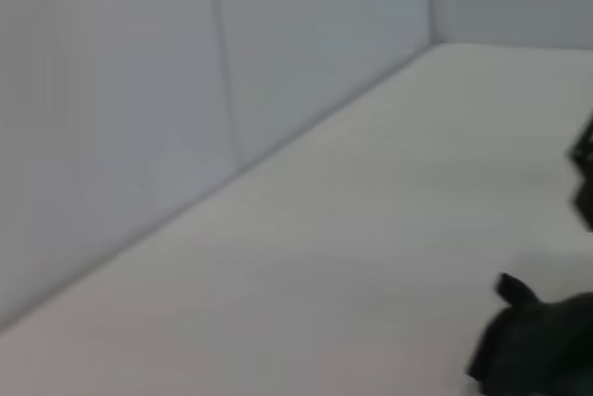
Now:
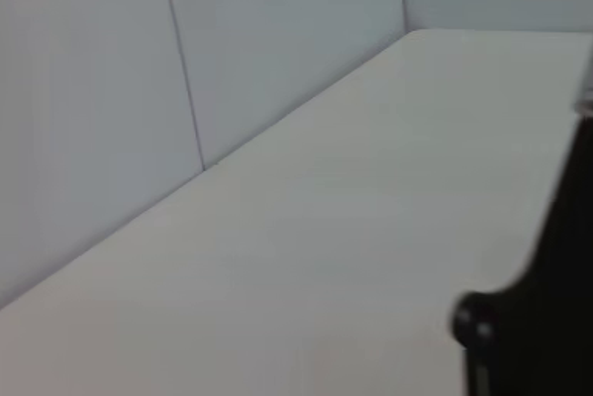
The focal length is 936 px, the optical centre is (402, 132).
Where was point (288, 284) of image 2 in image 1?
[323, 279]
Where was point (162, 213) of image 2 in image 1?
[203, 210]
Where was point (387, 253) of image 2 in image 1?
[415, 253]
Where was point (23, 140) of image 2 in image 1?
[81, 139]
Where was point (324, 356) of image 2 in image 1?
[356, 345]
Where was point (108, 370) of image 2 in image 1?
[158, 352]
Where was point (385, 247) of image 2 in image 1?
[413, 247]
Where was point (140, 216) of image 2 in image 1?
[183, 213]
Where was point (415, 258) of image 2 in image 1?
[441, 258]
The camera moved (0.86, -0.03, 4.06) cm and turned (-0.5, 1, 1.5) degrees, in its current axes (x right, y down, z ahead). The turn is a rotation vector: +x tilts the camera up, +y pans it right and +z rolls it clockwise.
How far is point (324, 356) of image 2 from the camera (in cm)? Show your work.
Same point in image 1: (356, 345)
Lens distortion: small
Corrected for the turn = (356, 345) rotated by (0.5, -1, -1.5) degrees = (345, 338)
Shift in x = 345 - 324 = 21 px
Pixels from centre = 345 - 402 = -57 px
Depth = (focal length * move right - pixels from centre * move ahead) / shift = (936 * 0.86 - (-57) * 4.06) / 21 = (804.96 - (-231.42)) / 21 = 1036.38 / 21 = 49.4 cm
